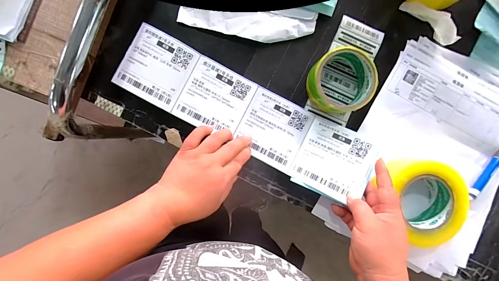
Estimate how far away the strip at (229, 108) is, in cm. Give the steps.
Edges: (126, 52), (370, 179)
True size ~ 41.4 cm
Apparent size = sqrt((370 - 126)**2 + (179 - 52)**2) = 275 px
Focal length ~ 260 px
Distance from the camera = focal length * true size / apparent size = 260 * 41.4 / 275 = 39.1 cm
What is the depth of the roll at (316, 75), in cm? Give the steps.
Edges: (306, 79), (378, 79)
True size ~ 10.8 cm
Apparent size = 378 - 306 = 72 px
Distance from the camera = focal length * true size / apparent size = 260 * 10.8 / 72 = 39.0 cm
